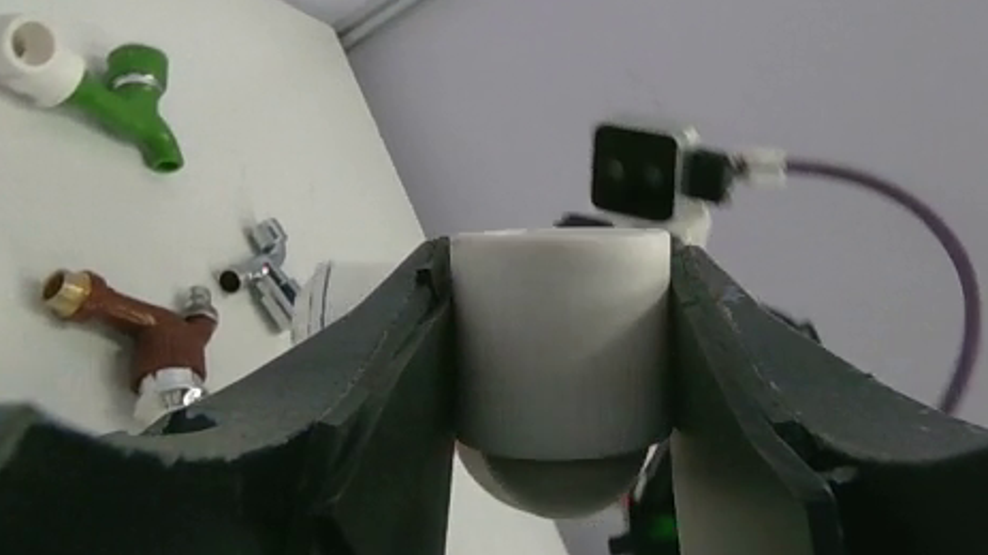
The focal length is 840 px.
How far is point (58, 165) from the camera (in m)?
0.491
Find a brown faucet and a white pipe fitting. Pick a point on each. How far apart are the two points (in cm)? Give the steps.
Brown faucet: pixel (169, 342), depth ≈ 45.7 cm
White pipe fitting: pixel (18, 50), depth ≈ 46.8 cm
Gap in the image plane ≈ 18.6 cm
Depth gap = 46.8 − 45.7 = 1.1 cm
Straight-line distance = √(gap in the image plane² + depth gap²) = √(18.6² + 1.1²) = 18.6 cm
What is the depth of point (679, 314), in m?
0.115
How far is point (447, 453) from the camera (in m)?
0.120
